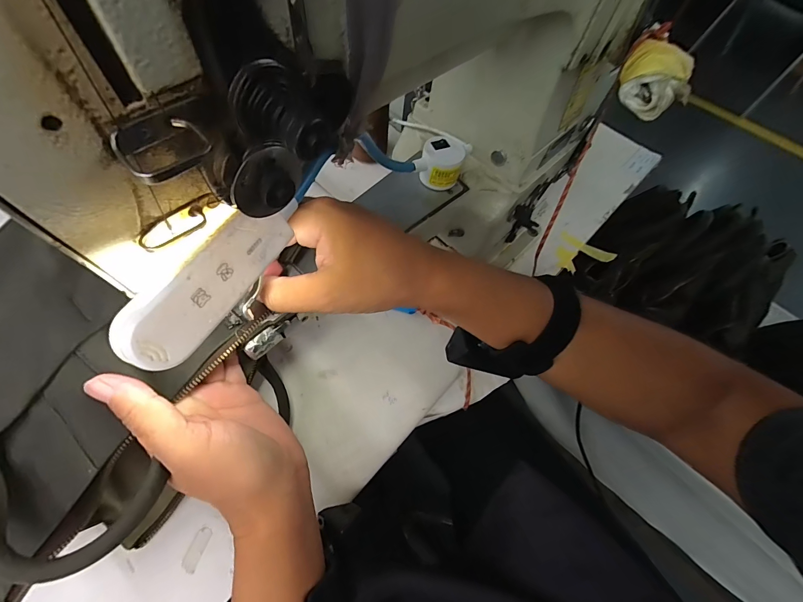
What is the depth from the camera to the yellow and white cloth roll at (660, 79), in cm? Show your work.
Opposite edges: (652, 37), (652, 121)
Physical size across the line of sight ≈ 5.3 cm
Size in the image = 121 - 37 = 84 px
Focal length ≈ 350 px
Distance = focal length · physical size / size in the image = 350 · 5.3 / 84 = 22.1 cm
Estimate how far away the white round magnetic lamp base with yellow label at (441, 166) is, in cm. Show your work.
Opposite edges: (451, 136), (427, 188)
Physical size across the line of sight ≈ 5.1 cm
Size in the image = √((451 - 427)² + (188 - 136)²) = 57 px
Distance = focal length · physical size / size in the image = 350 · 5.1 / 57 = 31.3 cm
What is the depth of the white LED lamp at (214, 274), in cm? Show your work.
Opposite edges: (116, 356), (297, 205)
Physical size across the line of sight ≈ 8.9 cm
Size in the image = √((297 - 116)² + (356 - 205)²) = 236 px
Distance = focal length · physical size / size in the image = 350 · 8.9 / 236 = 13.2 cm
